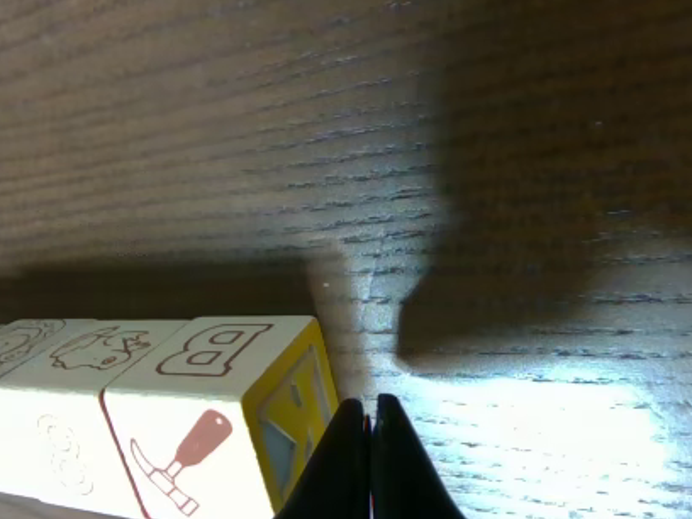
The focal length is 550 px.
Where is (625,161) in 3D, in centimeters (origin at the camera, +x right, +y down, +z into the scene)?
(4.1, -1.4, 7.9)

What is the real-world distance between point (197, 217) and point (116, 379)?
3.4 centimetres

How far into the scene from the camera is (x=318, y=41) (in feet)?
0.294

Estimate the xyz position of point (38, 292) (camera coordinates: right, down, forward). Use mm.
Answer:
(-78, 8, 140)

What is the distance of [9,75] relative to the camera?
0.386 feet

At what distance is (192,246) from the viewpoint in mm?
116

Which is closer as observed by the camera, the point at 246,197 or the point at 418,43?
the point at 418,43

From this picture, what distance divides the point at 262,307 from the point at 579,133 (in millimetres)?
69

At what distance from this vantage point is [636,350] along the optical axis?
0.088 m

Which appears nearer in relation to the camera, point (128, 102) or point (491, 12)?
point (491, 12)

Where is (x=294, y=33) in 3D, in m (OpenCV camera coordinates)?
(-0.009, -0.038, 0.091)

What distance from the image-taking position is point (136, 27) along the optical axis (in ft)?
0.333

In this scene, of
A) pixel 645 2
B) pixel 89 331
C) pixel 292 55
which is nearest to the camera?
pixel 645 2

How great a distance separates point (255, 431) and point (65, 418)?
0.132 feet

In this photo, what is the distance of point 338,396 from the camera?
11.5 cm

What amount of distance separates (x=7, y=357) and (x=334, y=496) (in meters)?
0.095

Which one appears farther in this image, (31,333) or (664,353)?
(31,333)

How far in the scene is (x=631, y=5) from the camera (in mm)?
72

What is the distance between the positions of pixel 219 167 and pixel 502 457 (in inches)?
3.07

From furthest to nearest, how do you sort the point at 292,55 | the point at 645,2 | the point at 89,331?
the point at 89,331 > the point at 292,55 > the point at 645,2

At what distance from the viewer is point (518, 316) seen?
94mm

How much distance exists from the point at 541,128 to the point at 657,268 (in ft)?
0.091

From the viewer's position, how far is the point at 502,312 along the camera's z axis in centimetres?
9.5
